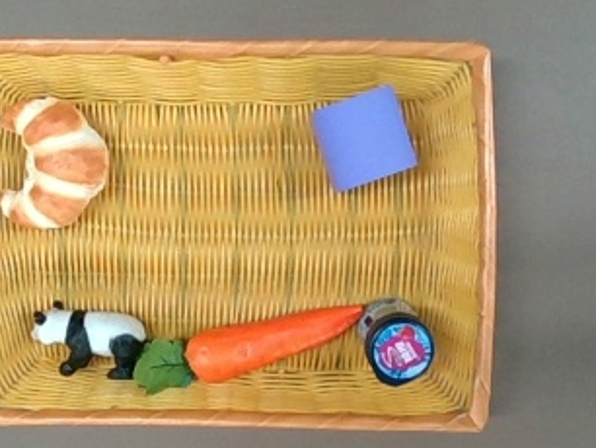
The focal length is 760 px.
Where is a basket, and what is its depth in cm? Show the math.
Location: (217, 226)
Opposite edges: (214, 422), (217, 41)
Size in pixels = sqrt((217 - 214)^2 + (422 - 41)^2) = 381 px
True size ≈ 27.9 cm
Depth = focal length * true size / size in pixels = 760 * 27.9 / 381 = 55.7 cm
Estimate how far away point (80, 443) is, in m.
0.640
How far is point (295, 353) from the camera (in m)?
0.603
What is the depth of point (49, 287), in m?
0.617
